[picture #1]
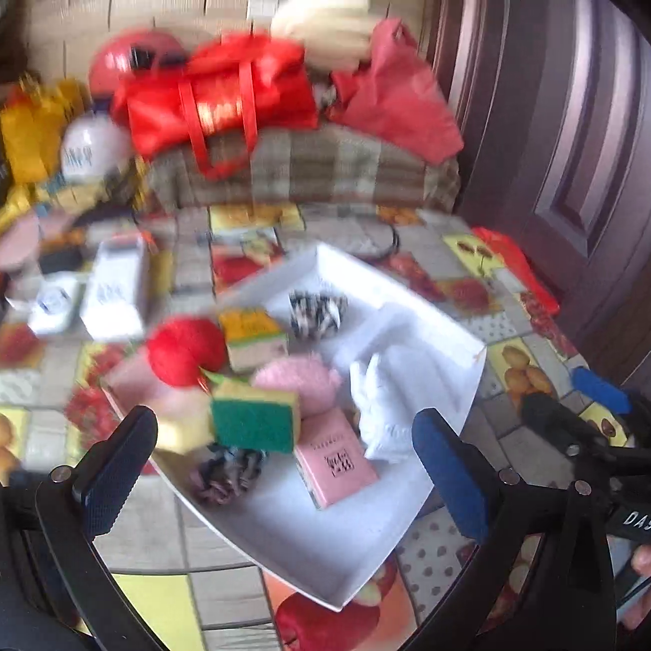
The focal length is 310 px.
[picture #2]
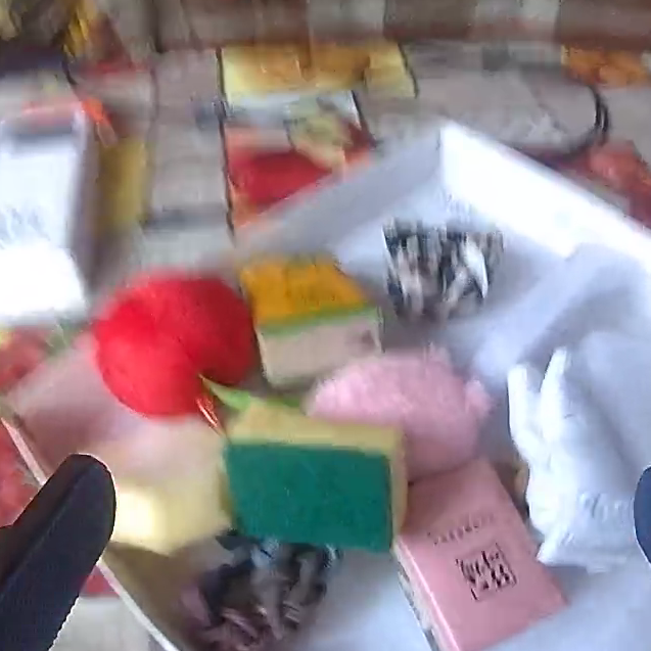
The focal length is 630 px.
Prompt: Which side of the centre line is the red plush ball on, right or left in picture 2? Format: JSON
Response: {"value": "left"}

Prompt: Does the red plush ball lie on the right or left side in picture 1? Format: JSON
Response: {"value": "left"}

